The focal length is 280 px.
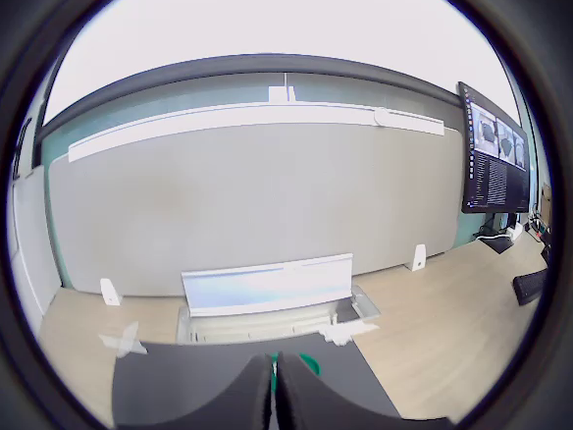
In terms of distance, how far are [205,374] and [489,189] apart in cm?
78.6

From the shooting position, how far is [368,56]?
0.41 metres

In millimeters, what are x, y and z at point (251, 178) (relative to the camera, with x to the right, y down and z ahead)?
(-54, -58, 435)

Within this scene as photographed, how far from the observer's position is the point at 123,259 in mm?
426

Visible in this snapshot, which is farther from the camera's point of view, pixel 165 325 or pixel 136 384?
pixel 165 325

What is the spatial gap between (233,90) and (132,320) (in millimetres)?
452

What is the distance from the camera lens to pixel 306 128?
1.406ft

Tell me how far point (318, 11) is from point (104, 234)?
58.2cm

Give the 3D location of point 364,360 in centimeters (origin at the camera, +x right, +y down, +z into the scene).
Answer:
(11.3, 21.0, 32.7)

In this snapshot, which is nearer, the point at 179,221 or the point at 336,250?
the point at 179,221

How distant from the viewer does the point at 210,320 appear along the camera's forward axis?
451 millimetres

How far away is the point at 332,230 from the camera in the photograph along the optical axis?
19.53 inches

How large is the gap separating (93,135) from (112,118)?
5.8cm

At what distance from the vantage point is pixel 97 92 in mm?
297

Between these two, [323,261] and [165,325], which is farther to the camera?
[323,261]

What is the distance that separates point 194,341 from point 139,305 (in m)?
0.16

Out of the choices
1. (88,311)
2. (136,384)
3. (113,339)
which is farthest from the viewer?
(88,311)

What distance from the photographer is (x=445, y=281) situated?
49.7 cm

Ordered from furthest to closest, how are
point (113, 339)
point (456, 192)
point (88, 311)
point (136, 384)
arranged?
point (456, 192) → point (88, 311) → point (113, 339) → point (136, 384)

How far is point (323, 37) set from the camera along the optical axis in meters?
0.38

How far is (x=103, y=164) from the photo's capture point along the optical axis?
1.192 feet

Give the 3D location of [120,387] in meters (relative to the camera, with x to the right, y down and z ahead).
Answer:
(-0.242, 0.255, 0.214)

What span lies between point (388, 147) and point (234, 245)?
326 mm
